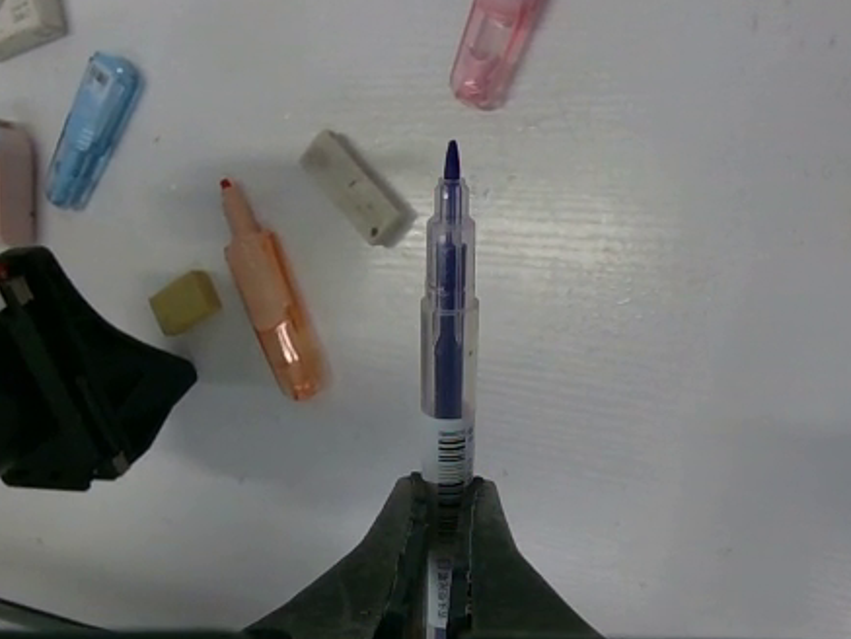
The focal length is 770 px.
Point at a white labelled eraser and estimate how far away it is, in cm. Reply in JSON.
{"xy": [14, 10], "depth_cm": 38.9}
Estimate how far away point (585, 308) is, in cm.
32.1
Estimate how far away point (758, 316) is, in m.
0.30
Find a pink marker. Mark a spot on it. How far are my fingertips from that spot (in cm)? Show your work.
Where the fingertips would meet: pixel (448, 496), depth ≈ 14.9 cm
Pink marker: pixel (509, 14), depth ≈ 30.5 cm
Forward = object depth - fingertip depth = 30.5 - 14.9 = 15.6 cm
Right of the fingertips ≈ 1.8 cm
Down from the fingertips ≈ -17.3 cm
Total distance = sqrt(forward^2 + right^2 + down^2) = sqrt(15.6^2 + 1.8^2 + (-17.3)^2) = 23.4 cm
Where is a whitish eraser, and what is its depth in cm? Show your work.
Position in the image: (357, 187)
Opposite edges: (314, 139), (402, 238)
Size in the image = sqrt((402 - 314)^2 + (238 - 139)^2) = 132 px
Physical size ≈ 6.0 cm
Depth = focal length * physical size / size in the image = 770 * 6.0 / 132 = 35.0 cm
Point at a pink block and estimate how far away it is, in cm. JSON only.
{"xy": [10, 189], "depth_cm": 40.8}
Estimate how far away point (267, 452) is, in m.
0.39
